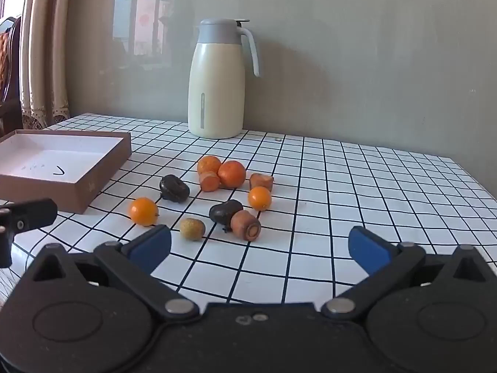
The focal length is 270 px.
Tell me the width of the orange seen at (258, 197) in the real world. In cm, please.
I'd put it at 3 cm.
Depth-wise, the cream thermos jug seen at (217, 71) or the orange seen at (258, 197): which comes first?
Looks like the orange.
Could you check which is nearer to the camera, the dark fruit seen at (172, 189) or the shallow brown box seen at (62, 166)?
The dark fruit is in front.
